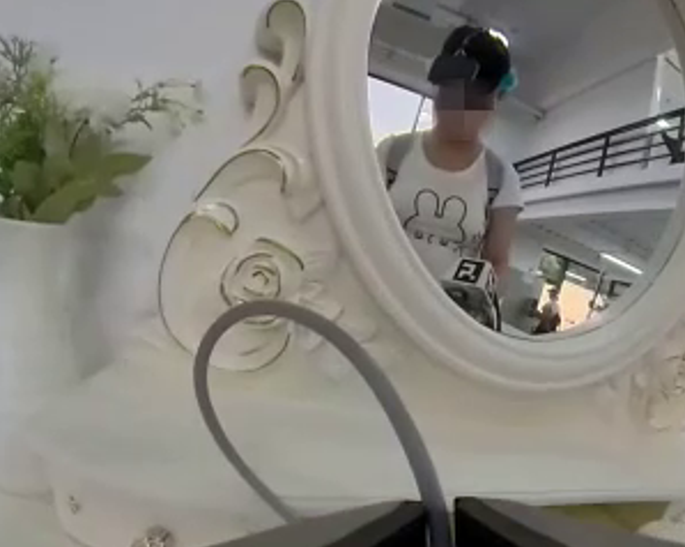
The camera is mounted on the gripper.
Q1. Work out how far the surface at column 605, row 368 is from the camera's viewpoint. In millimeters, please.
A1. 302 millimeters

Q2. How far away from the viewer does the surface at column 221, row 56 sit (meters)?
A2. 0.294 meters

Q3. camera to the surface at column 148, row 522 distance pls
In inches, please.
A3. 6.8 inches

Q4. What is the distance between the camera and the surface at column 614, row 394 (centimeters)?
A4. 31.7 centimeters

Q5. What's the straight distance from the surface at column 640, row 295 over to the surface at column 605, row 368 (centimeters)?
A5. 11.7 centimeters

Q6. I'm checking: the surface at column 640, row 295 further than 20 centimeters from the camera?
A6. Yes

